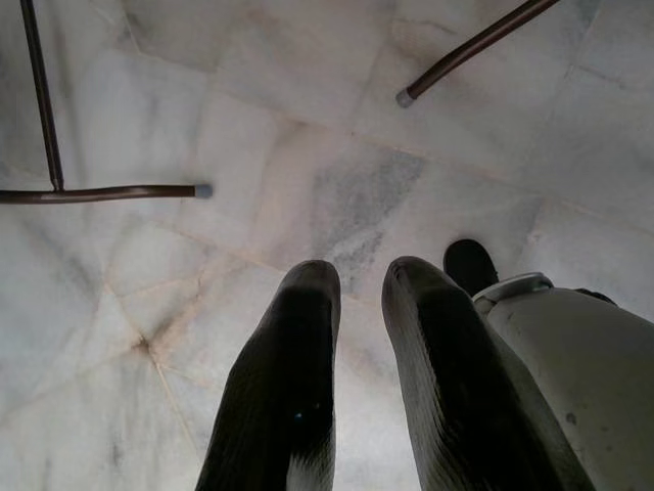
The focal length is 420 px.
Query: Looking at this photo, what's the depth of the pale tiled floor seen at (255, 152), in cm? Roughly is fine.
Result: 74
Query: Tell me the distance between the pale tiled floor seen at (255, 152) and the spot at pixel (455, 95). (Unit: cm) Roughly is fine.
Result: 35
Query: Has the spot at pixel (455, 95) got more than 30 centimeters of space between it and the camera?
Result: yes
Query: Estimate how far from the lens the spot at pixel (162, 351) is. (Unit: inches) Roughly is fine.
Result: 30
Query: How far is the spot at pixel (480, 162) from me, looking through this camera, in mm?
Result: 646
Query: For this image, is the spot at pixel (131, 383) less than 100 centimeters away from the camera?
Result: yes
